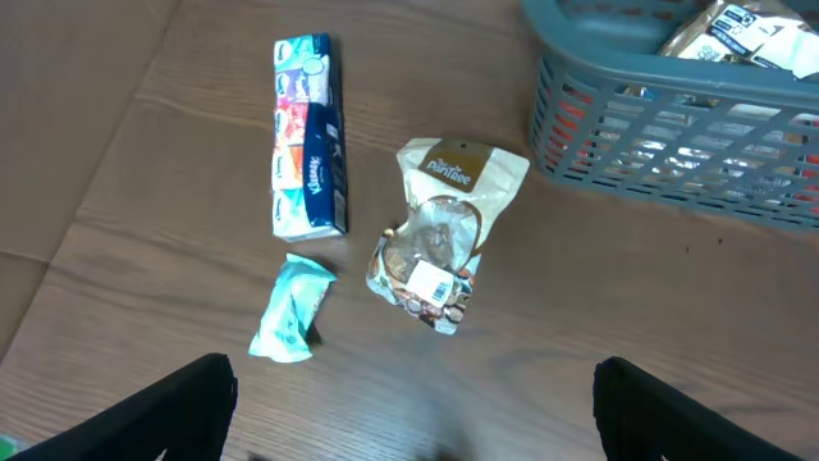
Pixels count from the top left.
> Relative position in the image: is the teal packet seen at (305, 279) right or left of the snack pouch seen at (465, 174)?
left
> Image-space vertical direction needed to move the snack pouch seen at (465, 174) onto the teal packet seen at (305, 279): up or down?
down
